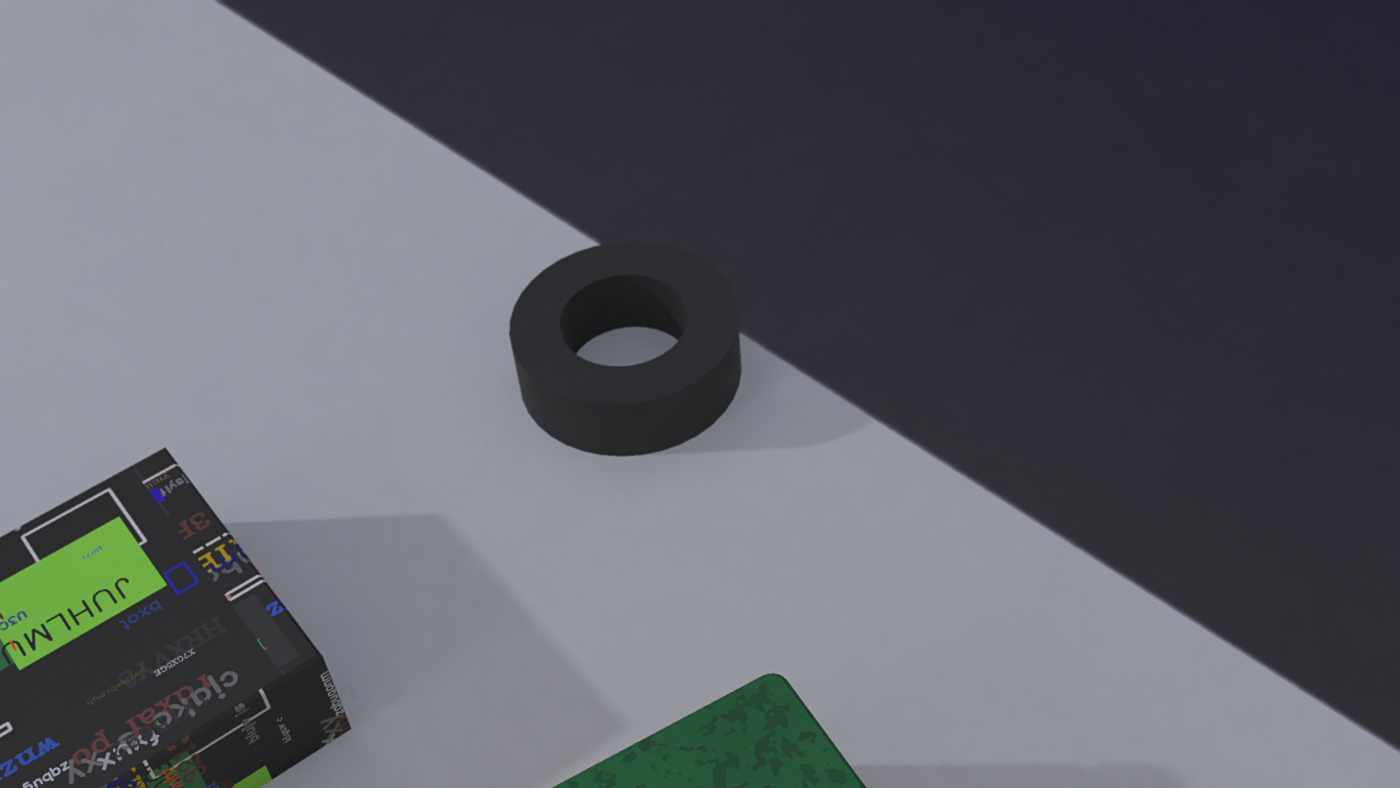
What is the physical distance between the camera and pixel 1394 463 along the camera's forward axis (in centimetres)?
147.7

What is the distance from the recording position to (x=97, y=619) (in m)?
0.36

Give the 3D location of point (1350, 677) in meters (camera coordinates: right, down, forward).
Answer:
(0.503, 0.219, 1.338)

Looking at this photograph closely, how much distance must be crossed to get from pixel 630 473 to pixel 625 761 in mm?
107

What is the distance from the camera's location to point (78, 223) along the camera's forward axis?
0.50 meters

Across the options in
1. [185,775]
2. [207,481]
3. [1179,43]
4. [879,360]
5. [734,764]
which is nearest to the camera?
[734,764]

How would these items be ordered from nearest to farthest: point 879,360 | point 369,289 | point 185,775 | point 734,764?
1. point 734,764
2. point 185,775
3. point 369,289
4. point 879,360

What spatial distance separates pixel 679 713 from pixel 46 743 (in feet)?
0.42

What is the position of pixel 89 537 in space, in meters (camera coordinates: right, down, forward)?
(-0.134, 0.032, 0.380)

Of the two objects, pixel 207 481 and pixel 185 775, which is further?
pixel 207 481

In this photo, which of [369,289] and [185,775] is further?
[369,289]

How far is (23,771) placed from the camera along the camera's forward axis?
34.1cm

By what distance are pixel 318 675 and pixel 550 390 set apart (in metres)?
0.09

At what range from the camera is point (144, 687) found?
352 mm

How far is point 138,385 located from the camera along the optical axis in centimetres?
45.2

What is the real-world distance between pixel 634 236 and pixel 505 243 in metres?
1.25

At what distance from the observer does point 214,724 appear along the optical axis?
0.35 meters

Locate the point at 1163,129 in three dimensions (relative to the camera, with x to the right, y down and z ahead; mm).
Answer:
(479, -274, 1790)

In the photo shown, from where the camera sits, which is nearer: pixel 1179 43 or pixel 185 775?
pixel 185 775

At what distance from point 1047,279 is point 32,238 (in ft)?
4.17

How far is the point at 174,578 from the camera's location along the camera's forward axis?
1.217ft

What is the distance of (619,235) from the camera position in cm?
173.2

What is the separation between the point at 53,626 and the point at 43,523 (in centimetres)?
2.9
